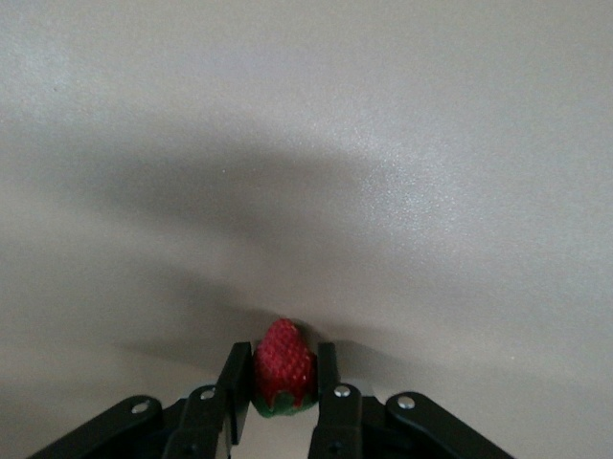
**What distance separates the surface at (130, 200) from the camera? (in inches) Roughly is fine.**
6 inches

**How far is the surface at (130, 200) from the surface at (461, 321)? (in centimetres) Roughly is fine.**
15 centimetres

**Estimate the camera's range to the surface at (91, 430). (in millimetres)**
100 millimetres

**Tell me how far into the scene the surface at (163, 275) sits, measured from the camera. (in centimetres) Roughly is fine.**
16 centimetres

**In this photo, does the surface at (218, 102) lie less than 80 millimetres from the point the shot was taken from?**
no

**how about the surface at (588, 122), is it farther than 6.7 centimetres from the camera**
yes

